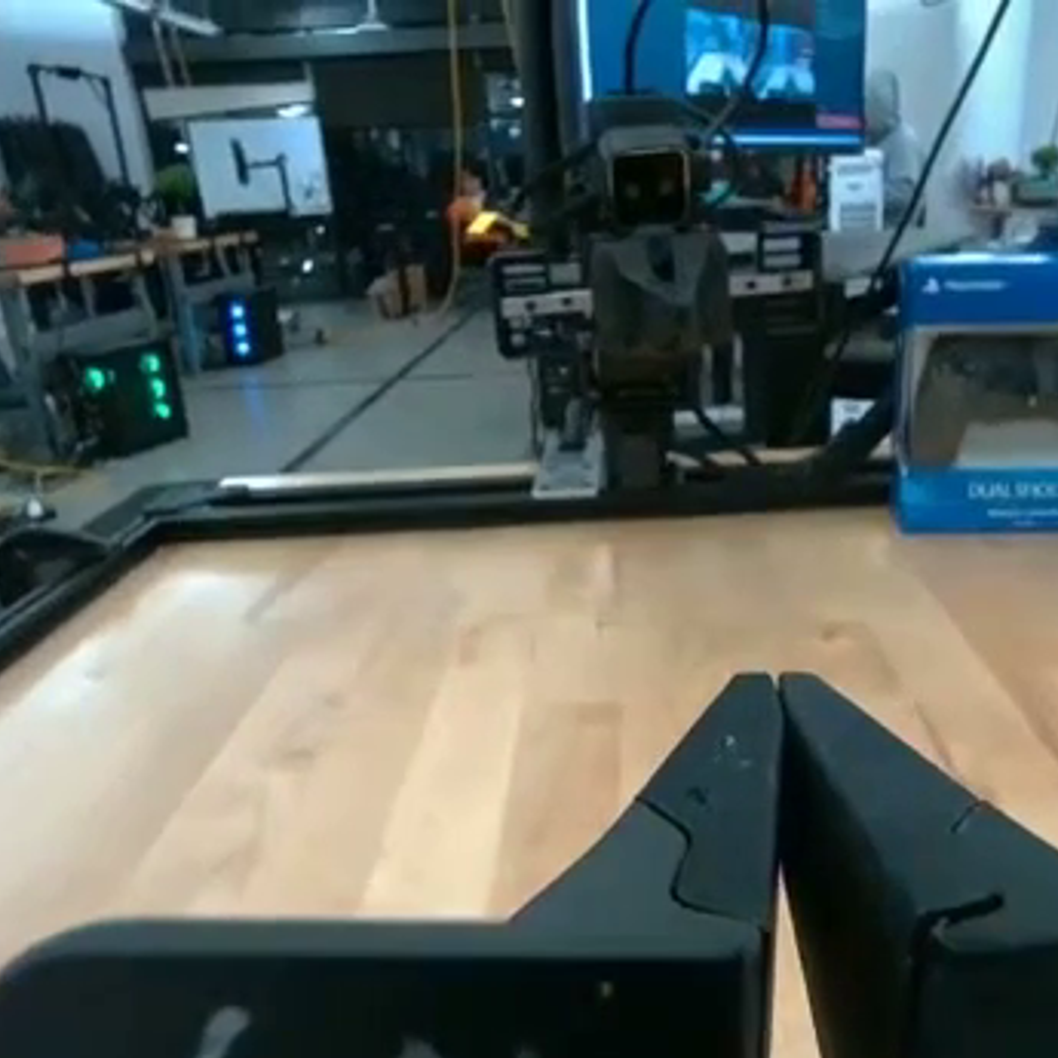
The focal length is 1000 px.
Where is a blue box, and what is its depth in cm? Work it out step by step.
Pixel: (1031, 326)
Endpoints: (1039, 256), (1039, 529)
Apparent size = 529 - 256 = 273 px
Real size ≈ 18.2 cm
Depth = focal length * real size / apparent size = 1000 * 18.2 / 273 = 66.7 cm
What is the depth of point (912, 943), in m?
0.060
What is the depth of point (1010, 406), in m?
0.677
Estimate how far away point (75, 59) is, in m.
5.044
